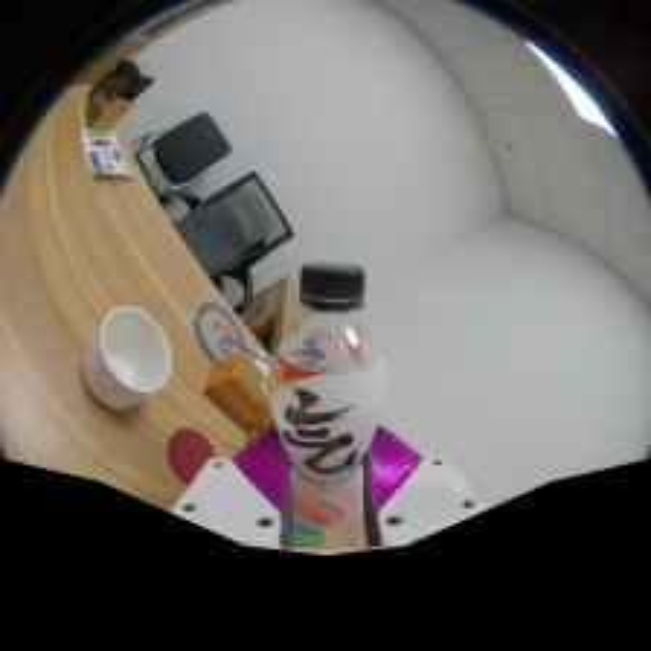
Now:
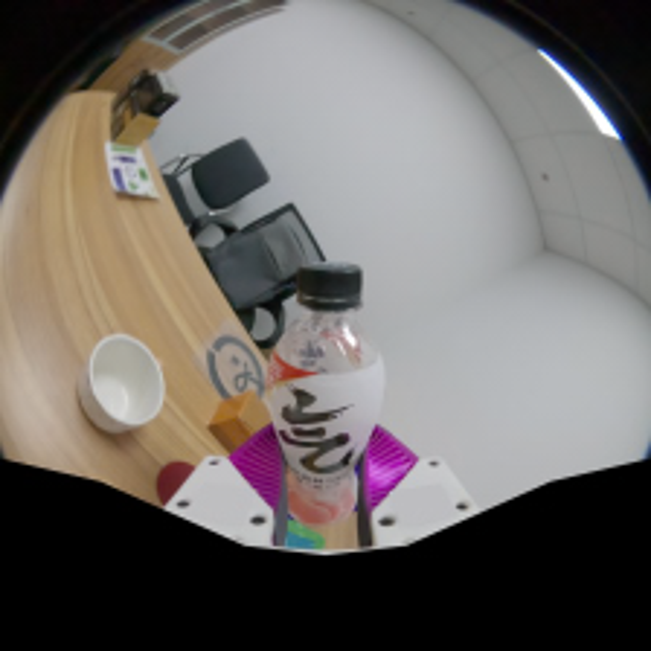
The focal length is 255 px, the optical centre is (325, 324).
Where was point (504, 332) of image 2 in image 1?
[467, 289]
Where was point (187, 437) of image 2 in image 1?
[187, 403]
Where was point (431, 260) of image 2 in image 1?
[392, 221]
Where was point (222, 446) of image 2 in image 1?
[218, 408]
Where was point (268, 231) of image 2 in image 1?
[233, 200]
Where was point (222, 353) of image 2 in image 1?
[205, 319]
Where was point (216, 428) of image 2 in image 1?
[211, 391]
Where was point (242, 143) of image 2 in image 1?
[204, 117]
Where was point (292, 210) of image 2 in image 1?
[254, 178]
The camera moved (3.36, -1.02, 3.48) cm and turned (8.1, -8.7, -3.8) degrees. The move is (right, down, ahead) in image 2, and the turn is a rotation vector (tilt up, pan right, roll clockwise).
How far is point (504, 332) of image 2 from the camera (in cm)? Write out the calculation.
Same point in image 1: (467, 289)
Lens distortion: too large to triangulate
Depth by eye ≈ 111.0 cm
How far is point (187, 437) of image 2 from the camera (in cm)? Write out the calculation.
Same point in image 1: (187, 403)
Lens distortion: too large to triangulate
Depth by eye ≈ 29.9 cm
